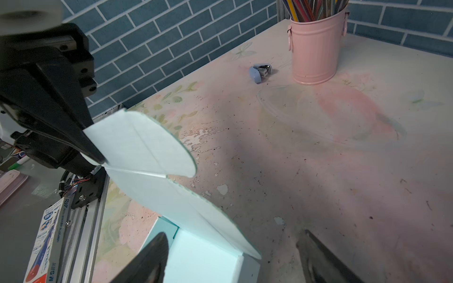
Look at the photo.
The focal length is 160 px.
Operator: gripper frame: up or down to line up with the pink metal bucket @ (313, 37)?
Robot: up
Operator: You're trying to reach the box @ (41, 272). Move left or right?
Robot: left
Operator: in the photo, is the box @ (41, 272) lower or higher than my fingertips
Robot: lower
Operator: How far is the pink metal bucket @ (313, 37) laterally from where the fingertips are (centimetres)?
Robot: right by 15.5 centimetres
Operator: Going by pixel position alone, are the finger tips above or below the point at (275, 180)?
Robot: below
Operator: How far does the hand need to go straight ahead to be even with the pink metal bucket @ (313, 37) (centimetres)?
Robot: 27.9 centimetres
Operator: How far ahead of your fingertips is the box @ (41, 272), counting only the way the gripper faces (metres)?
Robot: 0.096 metres
